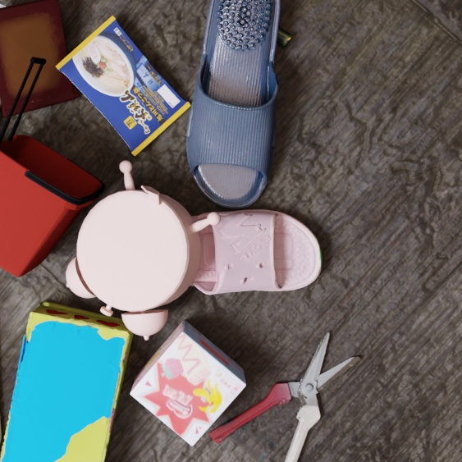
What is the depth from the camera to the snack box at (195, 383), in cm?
85.5
